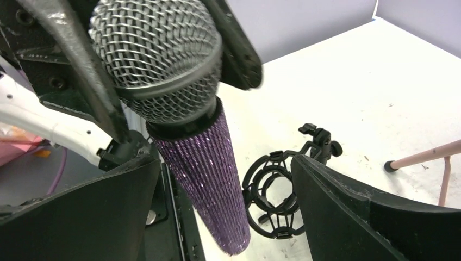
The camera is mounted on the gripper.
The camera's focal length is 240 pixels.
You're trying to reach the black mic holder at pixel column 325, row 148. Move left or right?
right
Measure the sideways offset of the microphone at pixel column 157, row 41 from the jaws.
left 2.1 centimeters
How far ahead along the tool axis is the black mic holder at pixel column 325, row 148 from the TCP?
8.3 centimeters
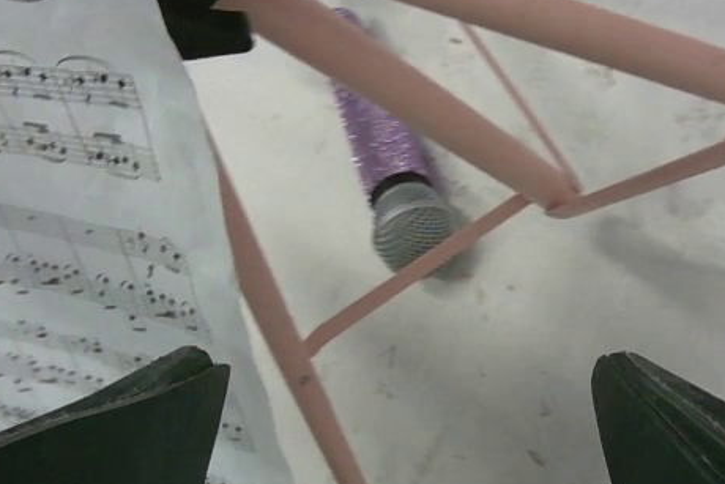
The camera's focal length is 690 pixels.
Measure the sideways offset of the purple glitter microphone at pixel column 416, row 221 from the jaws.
right 0.2 centimeters
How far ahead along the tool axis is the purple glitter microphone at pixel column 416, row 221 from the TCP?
18.8 centimeters
